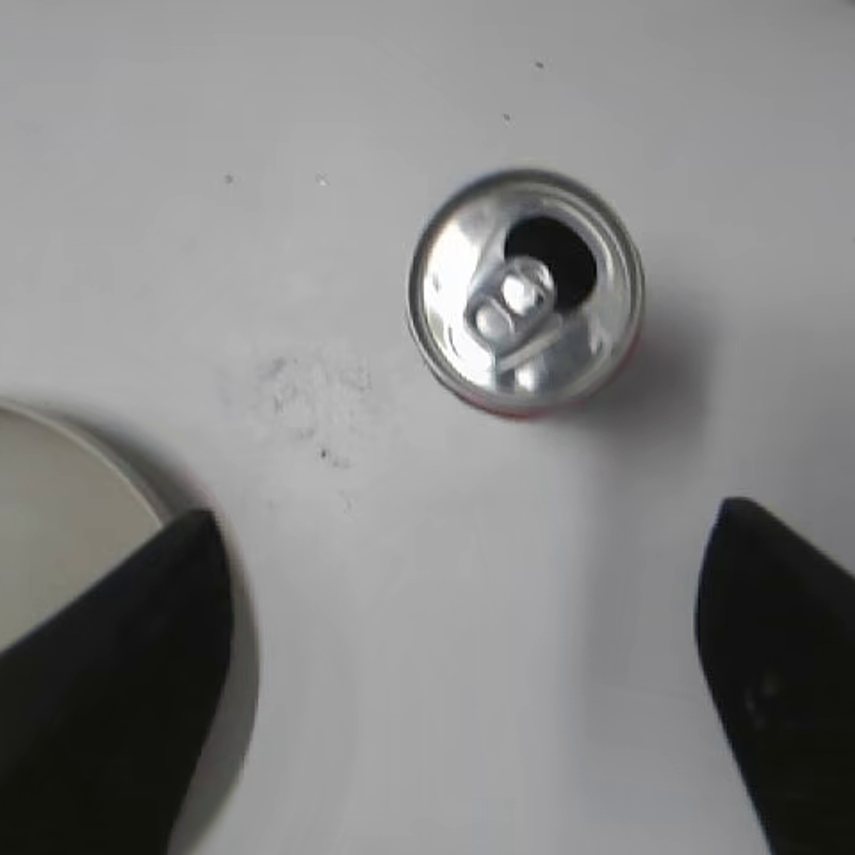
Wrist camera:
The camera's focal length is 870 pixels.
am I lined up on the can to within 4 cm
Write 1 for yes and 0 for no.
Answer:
1
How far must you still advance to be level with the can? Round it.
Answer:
Roughly 8 cm.
